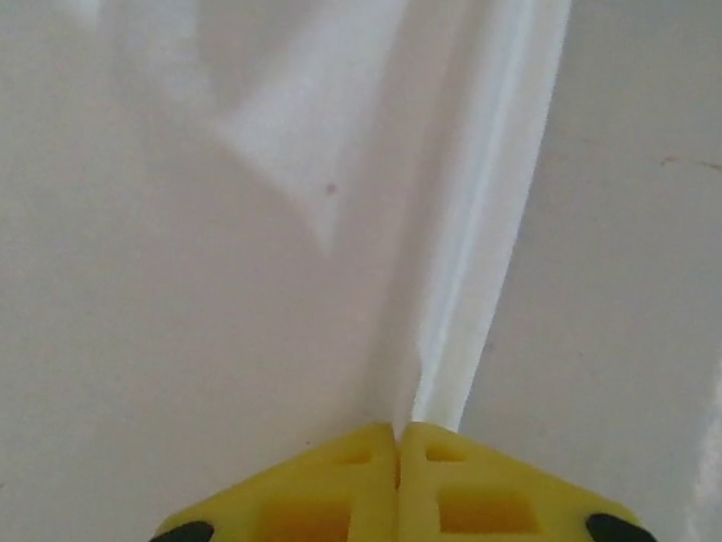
Query: If you stretched a string from the spot at (x=334, y=294) straight to the shirt near (x=497, y=172), how long would it be?
Result: Best guess: 0.037 meters.
Query: Based on this photo, what's the distance between the spot at (x=239, y=229) and the spot at (x=8, y=312)?
Result: Estimated: 0.042 meters.
Query: How much distance separates the camera from the shirt near (x=497, y=172)?
Result: About 0.109 meters from the camera.
Query: Where along the depth axis is the spot at (x=550, y=302), counting from the camera?
Result: Its depth is about 0.103 meters.
Query: How far back from the lens is the spot at (x=334, y=294)?
Result: 0.102 meters from the camera.
